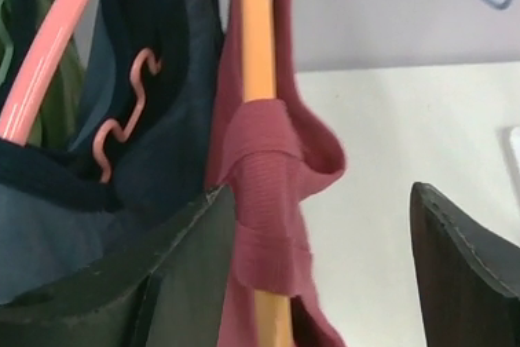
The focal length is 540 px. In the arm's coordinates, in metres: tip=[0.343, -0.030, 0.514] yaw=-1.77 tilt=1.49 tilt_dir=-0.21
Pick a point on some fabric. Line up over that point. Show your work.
Fabric: pixel (277, 154)
Where the gripper would land: (303, 251)
Offset right in the image ≈ -0.011 m
Offset up in the image ≈ 0.030 m
Image right, in the arm's axes = (cos(yaw), sin(yaw)) = (cos(-1.77), sin(-1.77)) = (-0.198, -0.980)
Image up, in the arm's axes = (-sin(yaw), cos(yaw)) = (0.980, -0.198)
Move = offset right × image right + offset up × image up = -0.011 × (-0.198, -0.980) + 0.030 × (0.980, -0.198) = (0.032, 0.005) m
New position = tip + move = (0.343, -0.030) + (0.032, 0.005) = (0.375, -0.025) m
Length of the move = √(0.032² + 0.005²) = 0.032 m
Lined up already (within 0.02 m)? 0.032 ≥ 0.02, so no
